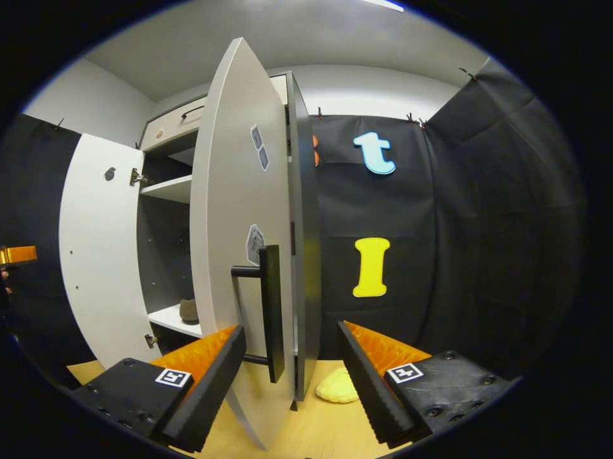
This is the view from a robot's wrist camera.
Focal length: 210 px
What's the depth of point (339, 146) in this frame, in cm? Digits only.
99.2
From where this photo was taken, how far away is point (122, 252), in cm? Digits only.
39.9
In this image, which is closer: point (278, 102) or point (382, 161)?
point (278, 102)
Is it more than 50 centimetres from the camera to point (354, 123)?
yes
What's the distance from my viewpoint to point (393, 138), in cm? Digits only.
97.5
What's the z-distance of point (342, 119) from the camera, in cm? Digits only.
101.4
